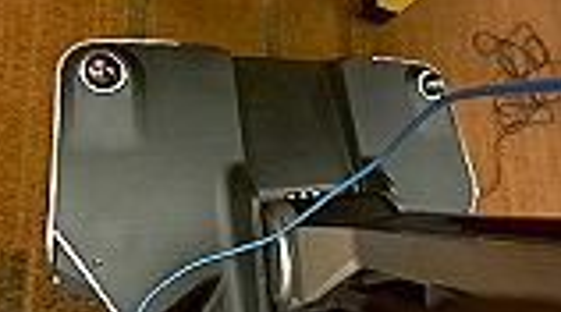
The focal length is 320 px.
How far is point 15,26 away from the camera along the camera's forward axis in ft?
2.026

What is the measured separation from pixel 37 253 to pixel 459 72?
3.961 feet

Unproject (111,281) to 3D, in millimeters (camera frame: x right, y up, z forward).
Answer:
(-196, -147, 371)

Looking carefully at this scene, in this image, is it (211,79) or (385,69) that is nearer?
(211,79)

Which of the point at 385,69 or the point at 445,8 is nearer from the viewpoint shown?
the point at 385,69

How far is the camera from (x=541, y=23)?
1234 millimetres

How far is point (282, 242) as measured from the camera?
34.9cm

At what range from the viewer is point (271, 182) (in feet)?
1.565

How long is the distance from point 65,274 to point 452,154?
61.3 cm

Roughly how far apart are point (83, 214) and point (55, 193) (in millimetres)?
38

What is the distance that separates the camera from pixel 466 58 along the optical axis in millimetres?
1063

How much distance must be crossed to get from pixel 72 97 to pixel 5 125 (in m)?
0.324

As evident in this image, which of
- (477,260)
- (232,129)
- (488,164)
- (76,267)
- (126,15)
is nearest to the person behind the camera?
(477,260)

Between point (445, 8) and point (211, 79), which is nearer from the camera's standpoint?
point (211, 79)

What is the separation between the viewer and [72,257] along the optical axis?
358mm

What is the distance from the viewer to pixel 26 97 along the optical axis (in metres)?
0.605

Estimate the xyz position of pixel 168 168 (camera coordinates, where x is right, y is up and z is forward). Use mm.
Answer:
(-143, -16, 410)

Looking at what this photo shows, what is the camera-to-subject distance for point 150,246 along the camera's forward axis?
391 mm

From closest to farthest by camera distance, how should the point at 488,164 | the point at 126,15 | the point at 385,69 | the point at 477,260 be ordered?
the point at 477,260 → the point at 385,69 → the point at 126,15 → the point at 488,164

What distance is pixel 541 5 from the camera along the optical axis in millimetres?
1252

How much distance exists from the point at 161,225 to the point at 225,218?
79 mm

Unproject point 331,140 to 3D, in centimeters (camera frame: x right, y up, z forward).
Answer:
(8.4, 2.6, 53.1)

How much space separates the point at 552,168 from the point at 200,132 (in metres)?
1.267
